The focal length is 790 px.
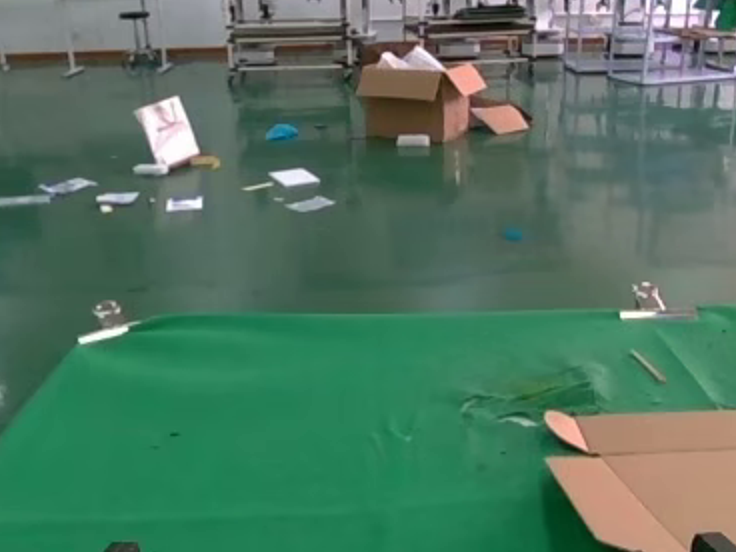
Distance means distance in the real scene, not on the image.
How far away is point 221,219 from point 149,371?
2.59m

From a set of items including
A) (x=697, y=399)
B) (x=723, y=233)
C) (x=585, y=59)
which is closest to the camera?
(x=697, y=399)

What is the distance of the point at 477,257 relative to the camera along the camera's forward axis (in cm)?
286.9

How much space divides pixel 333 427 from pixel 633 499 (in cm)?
24.5

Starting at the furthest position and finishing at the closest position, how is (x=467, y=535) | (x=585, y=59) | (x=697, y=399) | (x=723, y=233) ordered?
1. (x=585, y=59)
2. (x=723, y=233)
3. (x=697, y=399)
4. (x=467, y=535)

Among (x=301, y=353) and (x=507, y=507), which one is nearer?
(x=507, y=507)

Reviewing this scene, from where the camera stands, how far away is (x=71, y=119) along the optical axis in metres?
4.77

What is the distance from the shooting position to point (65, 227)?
10.473 ft

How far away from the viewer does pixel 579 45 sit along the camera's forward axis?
19.011ft

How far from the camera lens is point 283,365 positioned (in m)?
0.74

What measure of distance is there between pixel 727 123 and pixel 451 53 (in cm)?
193.7

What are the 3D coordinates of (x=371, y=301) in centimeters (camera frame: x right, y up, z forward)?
(1.1, -7.9, 256.7)

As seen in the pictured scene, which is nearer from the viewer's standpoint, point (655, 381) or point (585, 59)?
point (655, 381)

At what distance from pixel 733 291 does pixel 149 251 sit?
208.4 centimetres

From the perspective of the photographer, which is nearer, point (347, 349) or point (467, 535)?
point (467, 535)

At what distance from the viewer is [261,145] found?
4.24m

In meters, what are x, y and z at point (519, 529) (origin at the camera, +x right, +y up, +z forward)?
(0.101, -0.168, 0.528)

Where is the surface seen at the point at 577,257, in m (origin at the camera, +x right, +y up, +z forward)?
(0.761, 0.071, 2.837)

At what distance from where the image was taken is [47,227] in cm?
317.8

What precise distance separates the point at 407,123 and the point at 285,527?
3796 mm

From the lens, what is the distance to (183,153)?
3.85 meters

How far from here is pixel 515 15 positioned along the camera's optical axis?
5523 mm

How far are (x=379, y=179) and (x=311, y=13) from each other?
2.38m
